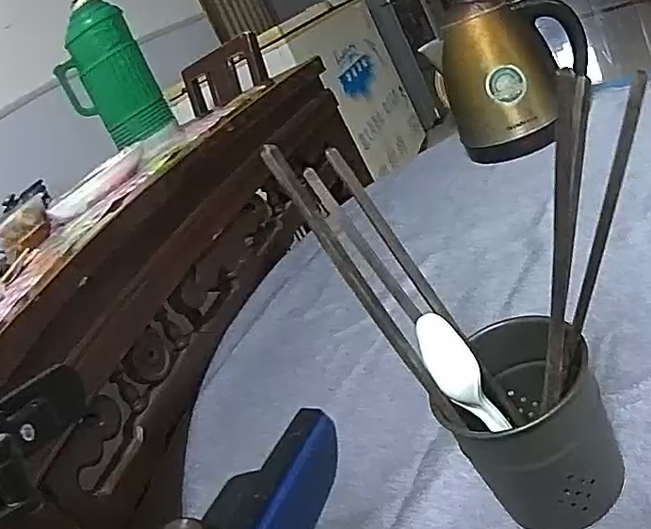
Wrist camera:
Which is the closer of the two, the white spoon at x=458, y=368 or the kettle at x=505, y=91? The white spoon is closer to the camera.
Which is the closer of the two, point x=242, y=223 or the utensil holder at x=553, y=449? The utensil holder at x=553, y=449 is closer to the camera.
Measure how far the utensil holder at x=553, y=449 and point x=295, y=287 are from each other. 51 cm or so.
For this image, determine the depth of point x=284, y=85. It's roughly 98 cm from the lens.
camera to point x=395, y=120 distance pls Approximately 259 cm.
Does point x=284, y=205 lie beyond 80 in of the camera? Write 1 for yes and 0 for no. 0
